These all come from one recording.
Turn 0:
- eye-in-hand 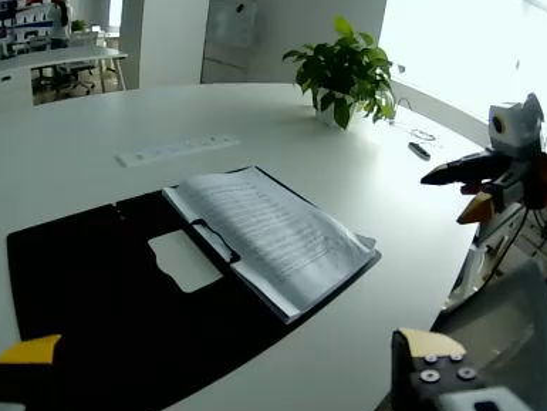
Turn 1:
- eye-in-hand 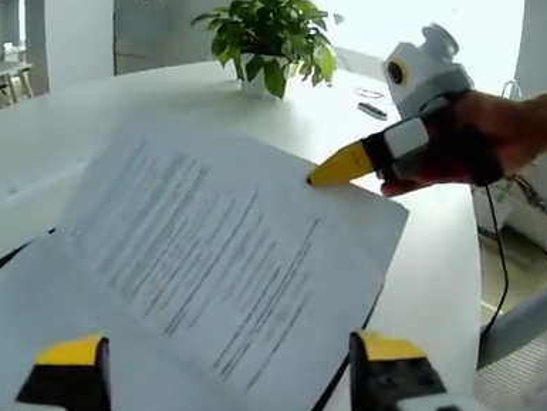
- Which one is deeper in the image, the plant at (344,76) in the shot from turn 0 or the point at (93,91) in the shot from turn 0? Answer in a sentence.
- The point at (93,91) in the shot from turn 0 is more distant.
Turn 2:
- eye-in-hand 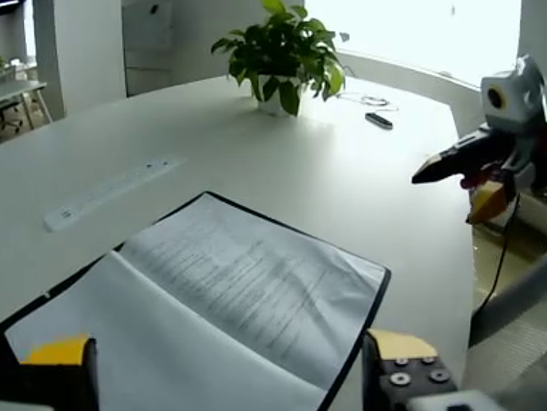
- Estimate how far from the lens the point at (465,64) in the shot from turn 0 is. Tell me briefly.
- 72.0 inches, roughly.
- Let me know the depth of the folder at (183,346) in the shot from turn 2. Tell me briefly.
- 9.9 inches.
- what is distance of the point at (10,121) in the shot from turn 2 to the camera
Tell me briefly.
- Estimated at 106.9 inches.
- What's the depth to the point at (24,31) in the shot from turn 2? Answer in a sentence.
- The camera is 153.6 inches from the point at (24,31) in the shot from turn 2.
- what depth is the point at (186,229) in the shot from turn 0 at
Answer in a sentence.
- The camera is 16.4 inches from the point at (186,229) in the shot from turn 0.
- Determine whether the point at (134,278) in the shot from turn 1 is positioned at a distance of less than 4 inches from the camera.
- no
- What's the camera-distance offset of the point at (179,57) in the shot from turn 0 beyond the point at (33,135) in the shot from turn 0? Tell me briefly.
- Close to 83.6 inches.
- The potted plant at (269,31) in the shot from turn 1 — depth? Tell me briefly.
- 26.3 inches, roughly.
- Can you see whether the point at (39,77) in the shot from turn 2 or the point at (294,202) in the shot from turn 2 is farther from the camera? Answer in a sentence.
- I'd go with the point at (39,77) in the shot from turn 2.
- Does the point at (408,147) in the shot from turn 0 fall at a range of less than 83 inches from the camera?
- yes
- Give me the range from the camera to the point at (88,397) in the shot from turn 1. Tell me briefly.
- 2.3 inches, roughly.
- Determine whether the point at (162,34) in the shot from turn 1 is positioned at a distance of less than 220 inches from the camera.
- yes
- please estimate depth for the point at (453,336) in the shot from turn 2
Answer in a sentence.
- That's 11.3 inches.
